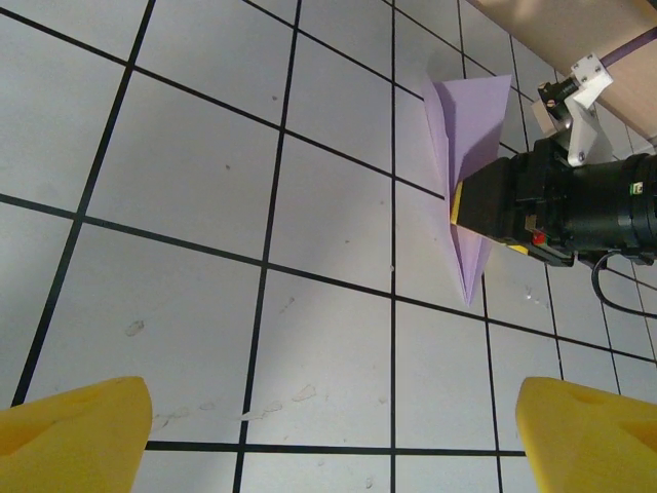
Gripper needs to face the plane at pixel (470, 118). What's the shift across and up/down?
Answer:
Right 13 cm, then up 1 cm
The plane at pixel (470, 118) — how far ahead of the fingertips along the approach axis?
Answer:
About 33 cm
